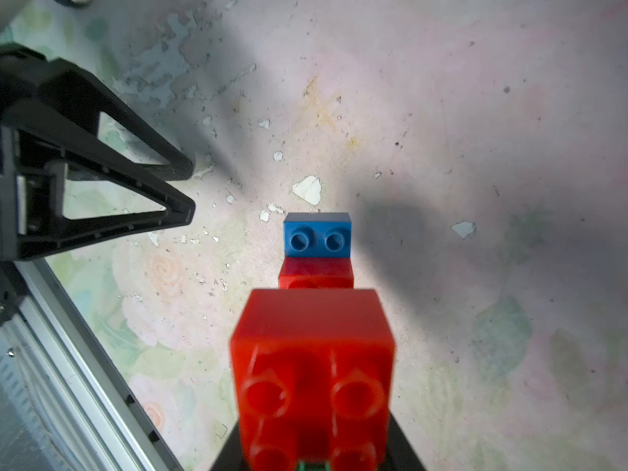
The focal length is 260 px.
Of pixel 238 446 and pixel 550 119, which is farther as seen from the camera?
pixel 550 119

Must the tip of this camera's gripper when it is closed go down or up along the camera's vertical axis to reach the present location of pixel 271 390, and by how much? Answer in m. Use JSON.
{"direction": "up", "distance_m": 0.023}

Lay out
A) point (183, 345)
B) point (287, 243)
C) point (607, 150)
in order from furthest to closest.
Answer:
1. point (183, 345)
2. point (607, 150)
3. point (287, 243)

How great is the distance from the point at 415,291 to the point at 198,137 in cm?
19.0

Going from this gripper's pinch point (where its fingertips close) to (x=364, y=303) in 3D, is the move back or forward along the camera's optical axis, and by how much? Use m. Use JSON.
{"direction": "back", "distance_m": 0.031}

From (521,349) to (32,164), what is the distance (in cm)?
25.6

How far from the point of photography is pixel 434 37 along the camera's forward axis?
16.0cm

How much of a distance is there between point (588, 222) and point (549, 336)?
2.46 inches

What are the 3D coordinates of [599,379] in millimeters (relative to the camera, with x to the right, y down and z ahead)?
(159, 75, 150)

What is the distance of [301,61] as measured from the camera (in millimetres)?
181

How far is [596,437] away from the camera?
0.152m

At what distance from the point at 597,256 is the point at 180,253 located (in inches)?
10.72

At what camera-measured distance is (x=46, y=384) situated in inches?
10.71

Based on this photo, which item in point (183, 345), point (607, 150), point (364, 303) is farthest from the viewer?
point (183, 345)

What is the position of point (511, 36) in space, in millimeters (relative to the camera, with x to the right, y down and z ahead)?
(108, -102, 150)

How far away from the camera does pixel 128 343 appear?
9.36 inches

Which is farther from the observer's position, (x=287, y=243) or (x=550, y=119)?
(x=550, y=119)

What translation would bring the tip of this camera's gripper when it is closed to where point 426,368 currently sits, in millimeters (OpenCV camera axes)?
(75, 28, 79)

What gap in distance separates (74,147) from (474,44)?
0.206m

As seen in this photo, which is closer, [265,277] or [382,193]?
[382,193]

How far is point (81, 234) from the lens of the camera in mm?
122

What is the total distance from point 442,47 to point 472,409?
0.207 m

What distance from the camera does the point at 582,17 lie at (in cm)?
14.2

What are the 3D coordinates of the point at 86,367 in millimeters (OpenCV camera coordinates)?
(-228, 123, 256)

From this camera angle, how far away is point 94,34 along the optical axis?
222 mm

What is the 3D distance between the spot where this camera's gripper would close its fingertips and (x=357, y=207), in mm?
113

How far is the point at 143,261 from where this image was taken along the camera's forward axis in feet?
0.743
